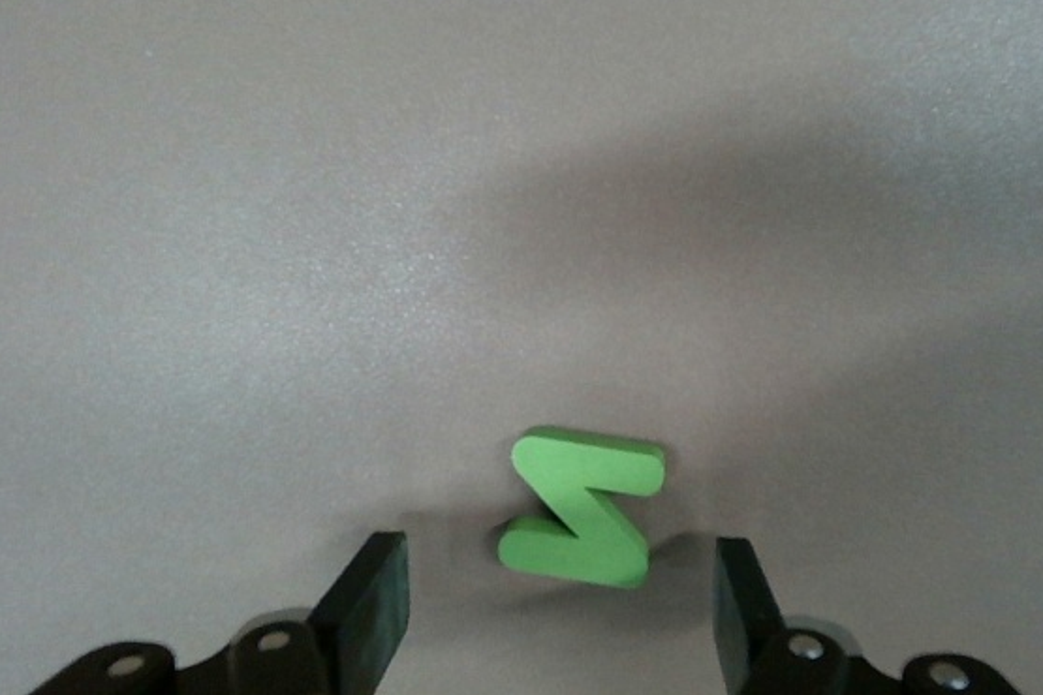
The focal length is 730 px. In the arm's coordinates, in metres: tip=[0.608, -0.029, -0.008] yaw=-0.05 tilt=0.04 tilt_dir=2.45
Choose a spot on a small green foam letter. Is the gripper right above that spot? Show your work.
Small green foam letter: pixel (596, 547)
Going straight down, the gripper lands at: (559, 587)
Offset right in the picture ≈ 0.009 m
Offset up in the picture ≈ 0.013 m
Picture right, in the arm's axes = (cos(yaw), sin(yaw)) = (cos(-0.05), sin(-0.05)) = (0.999, -0.050)
Picture up, in the arm's axes = (-sin(yaw), cos(yaw)) = (0.050, 0.999)
Move = offset right * picture right + offset up * picture up = 0.009 * (0.999, -0.050) + 0.013 * (0.050, 0.999) = (0.010, 0.013) m
Goal = tip + move = (0.608, -0.029) + (0.010, 0.013) = (0.618, -0.016) m
Length of the move = sqrt(0.010^2 + 0.013^2) = 0.016 m
Lined up (within 0.02 m)? 0.016 < 0.02, so yes
